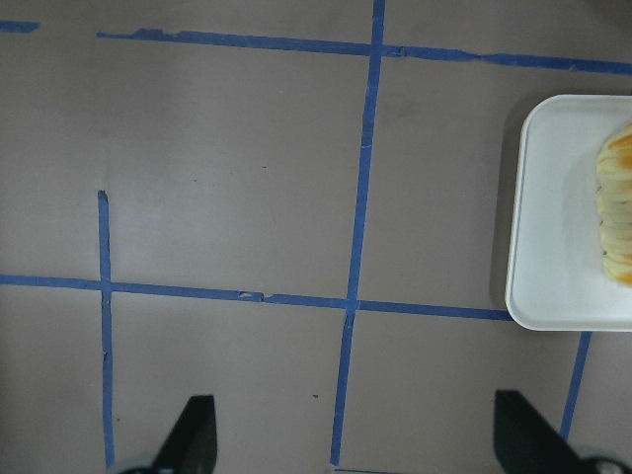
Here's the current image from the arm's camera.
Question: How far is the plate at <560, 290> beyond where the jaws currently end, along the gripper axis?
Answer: 28.6 cm.

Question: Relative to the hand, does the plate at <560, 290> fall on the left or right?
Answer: Right.

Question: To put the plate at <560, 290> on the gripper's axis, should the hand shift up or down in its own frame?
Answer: Down.

